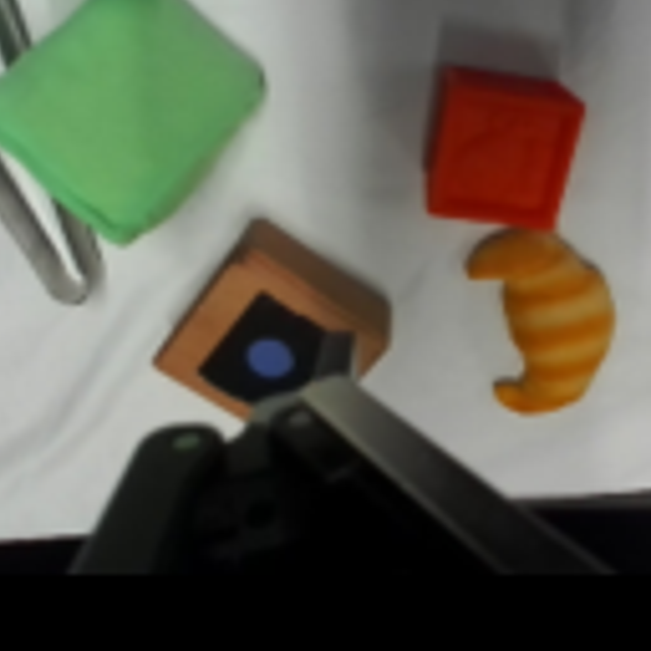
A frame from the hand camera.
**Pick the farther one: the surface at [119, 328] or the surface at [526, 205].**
surface at [119, 328]

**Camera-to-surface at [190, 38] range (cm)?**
26.8

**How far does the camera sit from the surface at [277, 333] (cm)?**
31.5

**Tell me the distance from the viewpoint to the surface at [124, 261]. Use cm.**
34.7

